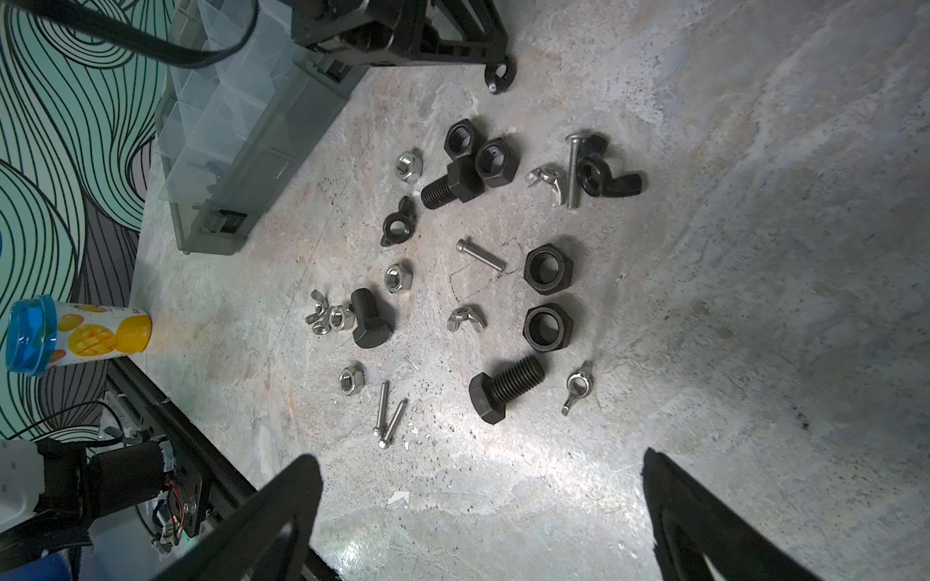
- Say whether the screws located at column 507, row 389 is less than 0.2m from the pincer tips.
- yes
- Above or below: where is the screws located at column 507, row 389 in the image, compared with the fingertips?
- above
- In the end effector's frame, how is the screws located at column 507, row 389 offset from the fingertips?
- right 0.019m, down 0.039m and forward 0.074m
